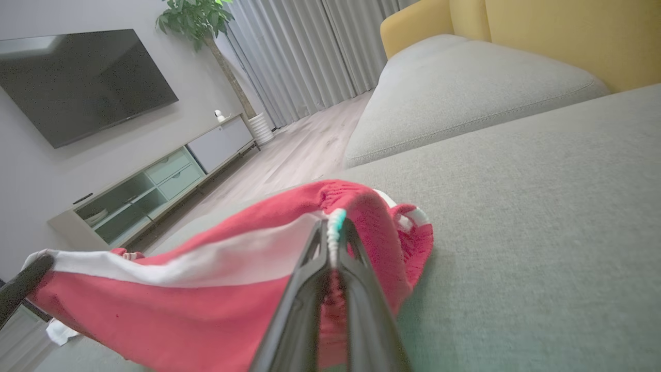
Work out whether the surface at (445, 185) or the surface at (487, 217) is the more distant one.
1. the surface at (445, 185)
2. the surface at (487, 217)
1. the surface at (445, 185)
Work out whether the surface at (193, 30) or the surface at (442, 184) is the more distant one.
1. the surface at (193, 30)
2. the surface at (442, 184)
1. the surface at (193, 30)
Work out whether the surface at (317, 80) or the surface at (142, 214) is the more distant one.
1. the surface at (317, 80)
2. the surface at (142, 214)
1. the surface at (317, 80)
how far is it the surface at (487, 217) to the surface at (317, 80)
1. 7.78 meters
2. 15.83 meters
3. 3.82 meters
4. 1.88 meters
3. 3.82 meters
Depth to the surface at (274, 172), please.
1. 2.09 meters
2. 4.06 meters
1. 2.09 meters
